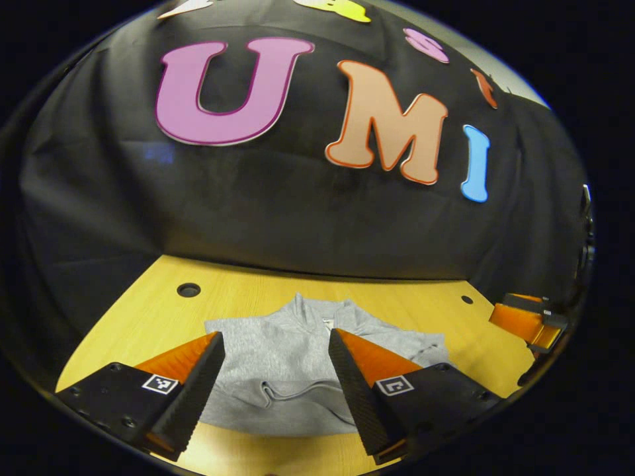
Question: Report the depth value at point (436, 316).
Answer: 50 cm

Question: Which of point (333, 184) and point (311, 381) is the camera farther from?
Answer: point (333, 184)

Question: the depth at the table located at (254, 298)?
Answer: 40 cm

Question: What's the distance to point (248, 278) from the camera position?
Answer: 46 cm

Question: How far off is the table located at (254, 298) from point (333, 184)?
Answer: 31 cm

Question: Find the distance between point (169, 246) and the camera.
Answer: 42 cm

Question: Length of the straight line joining point (392, 234) and point (325, 299)?
Answer: 25 cm

Question: Guess how far point (392, 234) is from the lens.
Answer: 52 cm

